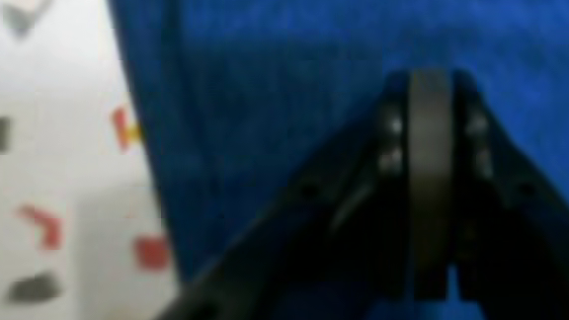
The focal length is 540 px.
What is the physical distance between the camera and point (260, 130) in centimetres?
13.3

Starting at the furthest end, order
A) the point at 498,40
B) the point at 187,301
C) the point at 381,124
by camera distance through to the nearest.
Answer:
the point at 498,40 > the point at 381,124 > the point at 187,301

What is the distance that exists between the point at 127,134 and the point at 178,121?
0.45 inches

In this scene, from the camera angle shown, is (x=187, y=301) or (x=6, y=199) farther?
(x=6, y=199)

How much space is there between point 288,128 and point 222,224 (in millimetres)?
28

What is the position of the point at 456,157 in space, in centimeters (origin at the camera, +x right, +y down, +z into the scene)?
(3.1, 0.0, 9.5)

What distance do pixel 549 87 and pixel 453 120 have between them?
0.148 feet

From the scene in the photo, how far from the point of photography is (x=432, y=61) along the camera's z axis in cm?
12.7

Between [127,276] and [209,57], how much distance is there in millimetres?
56

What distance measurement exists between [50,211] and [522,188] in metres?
0.108

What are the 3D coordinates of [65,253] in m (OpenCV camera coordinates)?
(-0.048, 0.021, 0.142)

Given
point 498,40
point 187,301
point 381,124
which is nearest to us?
point 187,301

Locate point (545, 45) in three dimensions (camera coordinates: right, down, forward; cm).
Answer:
(6.5, -2.9, 12.3)

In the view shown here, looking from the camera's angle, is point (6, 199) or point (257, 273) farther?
point (6, 199)

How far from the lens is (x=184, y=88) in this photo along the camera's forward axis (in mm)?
132

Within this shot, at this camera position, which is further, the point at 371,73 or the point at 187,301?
the point at 371,73

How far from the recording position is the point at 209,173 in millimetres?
135

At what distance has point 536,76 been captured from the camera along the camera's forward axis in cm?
12.5

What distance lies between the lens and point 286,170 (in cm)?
13.3

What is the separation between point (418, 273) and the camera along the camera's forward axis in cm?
9.9

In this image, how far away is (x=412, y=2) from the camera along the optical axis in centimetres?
12.5

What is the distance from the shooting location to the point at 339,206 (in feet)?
0.280
